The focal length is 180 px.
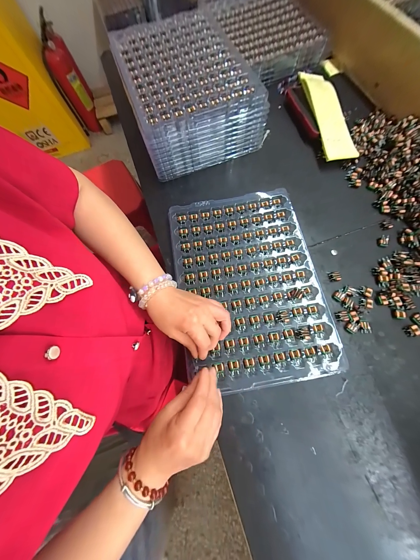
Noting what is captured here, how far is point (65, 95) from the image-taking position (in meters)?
1.303

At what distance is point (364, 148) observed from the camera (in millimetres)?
383

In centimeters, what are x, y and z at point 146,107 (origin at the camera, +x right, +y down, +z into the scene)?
(-11.8, -31.9, 33.8)

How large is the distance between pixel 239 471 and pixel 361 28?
0.915 metres

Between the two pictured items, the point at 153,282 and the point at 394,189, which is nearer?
the point at 153,282

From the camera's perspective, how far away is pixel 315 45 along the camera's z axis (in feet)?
1.486

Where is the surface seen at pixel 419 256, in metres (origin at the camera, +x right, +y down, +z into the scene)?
(0.364, -0.041, 0.318)

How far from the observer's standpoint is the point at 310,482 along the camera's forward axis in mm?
243

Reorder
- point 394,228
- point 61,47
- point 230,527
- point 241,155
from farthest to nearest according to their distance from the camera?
point 61,47
point 230,527
point 241,155
point 394,228

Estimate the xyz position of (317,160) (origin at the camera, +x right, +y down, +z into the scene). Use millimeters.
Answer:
(237, -263, 402)

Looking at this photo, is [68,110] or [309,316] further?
[68,110]

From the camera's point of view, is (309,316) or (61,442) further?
(309,316)

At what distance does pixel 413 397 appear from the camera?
0.880 ft

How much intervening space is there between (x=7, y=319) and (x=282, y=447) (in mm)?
343

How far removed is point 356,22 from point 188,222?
610 mm

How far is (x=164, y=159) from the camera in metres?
0.366

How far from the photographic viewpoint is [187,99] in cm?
34.1

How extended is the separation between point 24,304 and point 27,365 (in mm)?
47

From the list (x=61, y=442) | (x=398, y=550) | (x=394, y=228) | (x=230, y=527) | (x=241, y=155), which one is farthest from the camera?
(x=230, y=527)

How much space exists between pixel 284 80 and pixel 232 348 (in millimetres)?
660

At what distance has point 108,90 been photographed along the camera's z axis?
1.545 metres

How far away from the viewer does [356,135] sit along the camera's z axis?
0.398 m

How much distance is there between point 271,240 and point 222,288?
12.9cm
